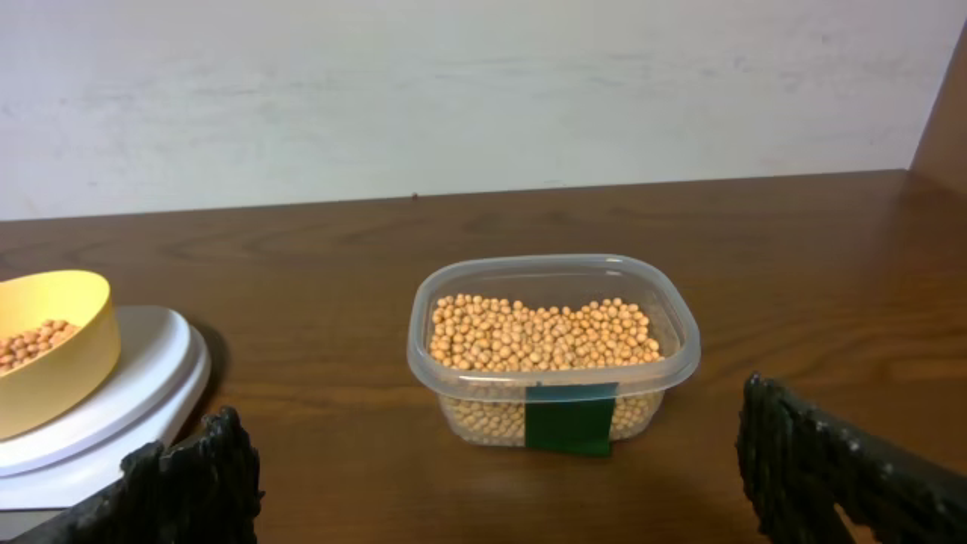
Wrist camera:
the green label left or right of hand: right
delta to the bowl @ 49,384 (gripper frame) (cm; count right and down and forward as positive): [-23.1, 9.2, 13.7]
